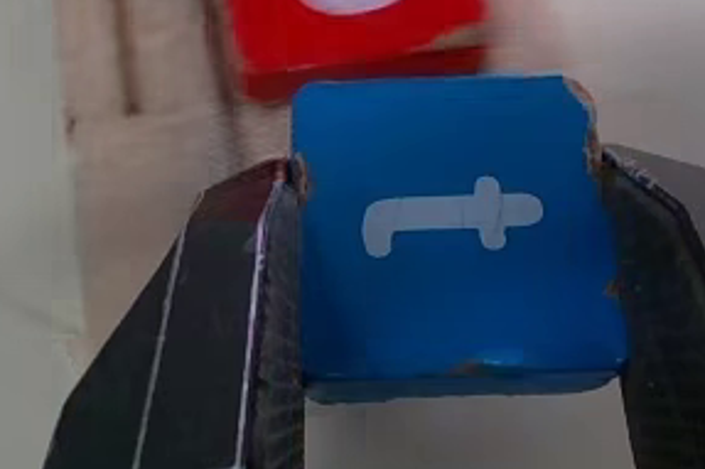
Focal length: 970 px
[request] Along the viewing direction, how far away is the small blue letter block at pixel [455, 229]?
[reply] 9.3 centimetres.
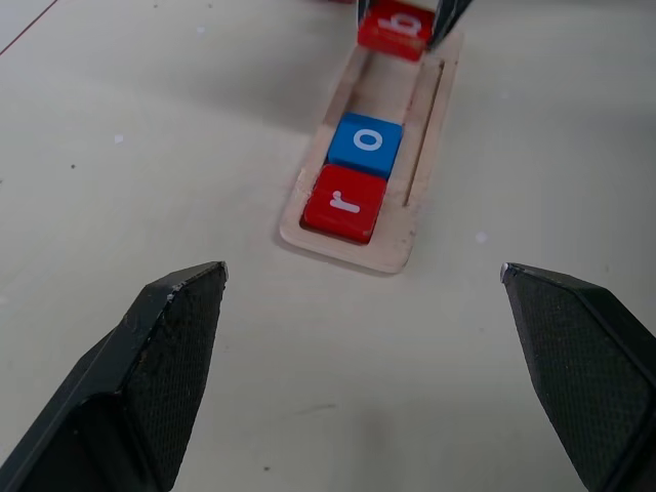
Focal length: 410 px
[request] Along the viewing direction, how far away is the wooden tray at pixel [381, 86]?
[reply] 22.1 centimetres.
